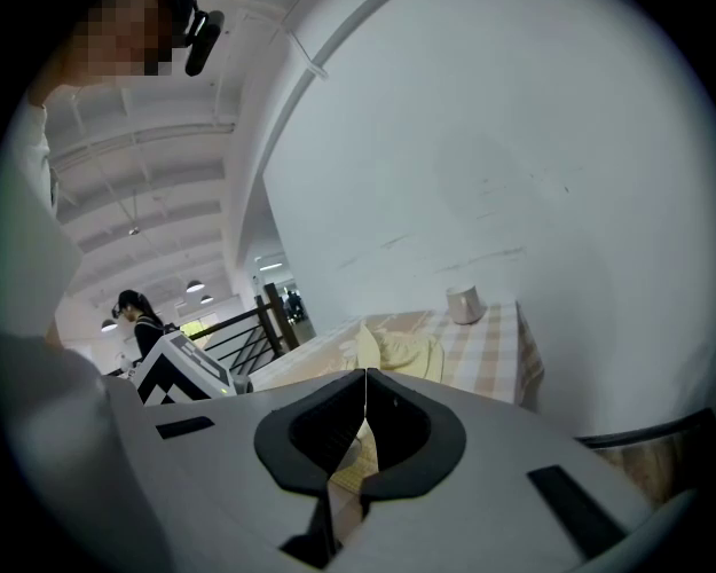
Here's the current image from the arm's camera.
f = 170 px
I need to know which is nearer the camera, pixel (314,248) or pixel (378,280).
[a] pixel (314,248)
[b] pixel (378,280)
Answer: [b]
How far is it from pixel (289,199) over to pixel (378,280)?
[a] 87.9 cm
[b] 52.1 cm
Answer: [a]
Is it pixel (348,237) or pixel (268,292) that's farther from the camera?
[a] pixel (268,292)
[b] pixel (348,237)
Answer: [a]
